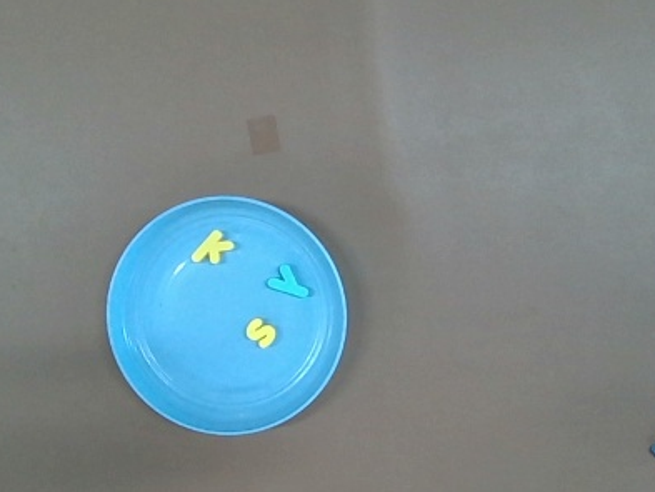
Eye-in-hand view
Q1. Does a 8 cm opening suffice to grasp the blue plate across its width? Return JSON.
A1. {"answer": false}

